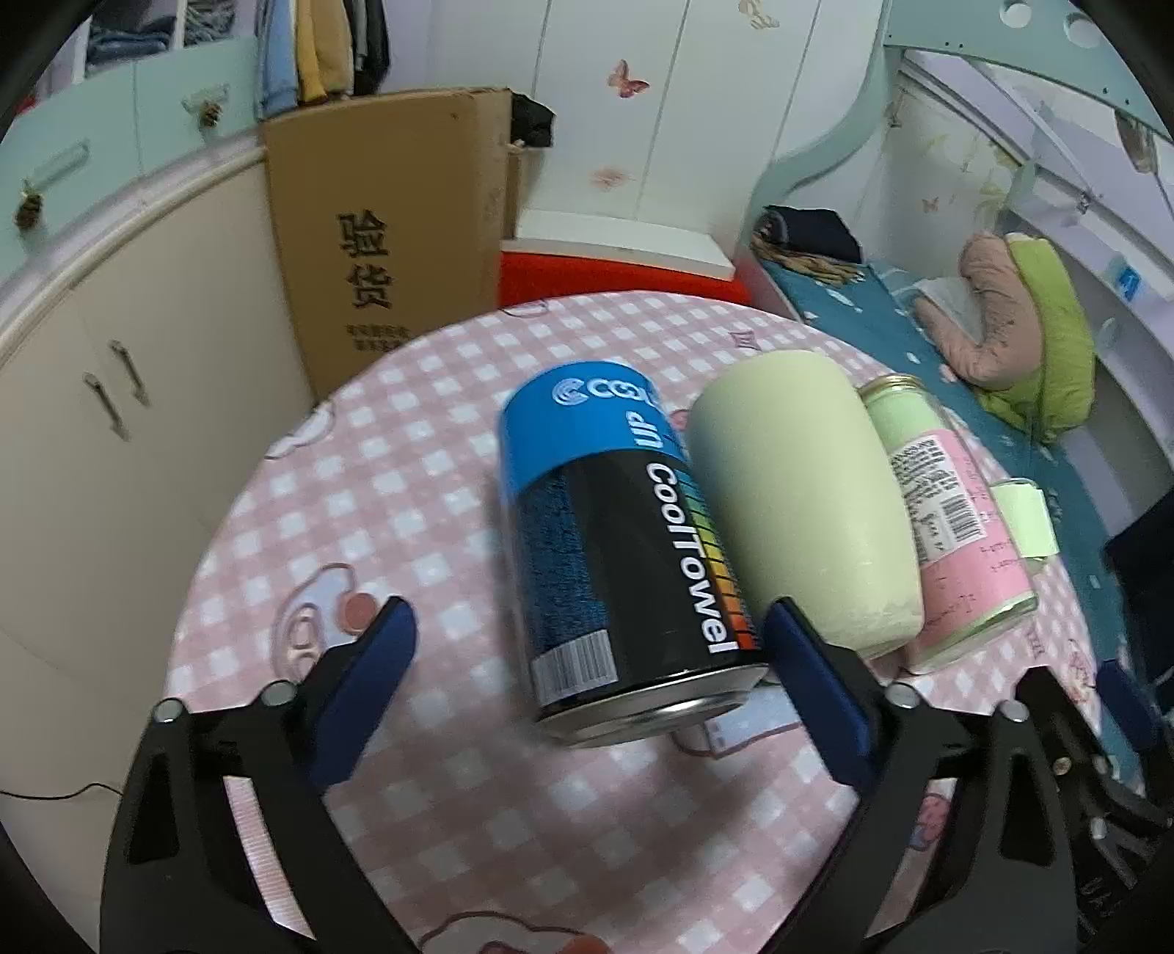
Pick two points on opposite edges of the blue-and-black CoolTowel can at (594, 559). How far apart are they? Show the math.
True span ≈ 5.7 cm
Opposite edges: (513, 571), (719, 543)
Span in pixels = √((719 - 513)² + (571 - 543)²) = 208 px
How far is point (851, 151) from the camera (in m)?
1.040
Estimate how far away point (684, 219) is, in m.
1.356
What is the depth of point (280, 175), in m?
0.570
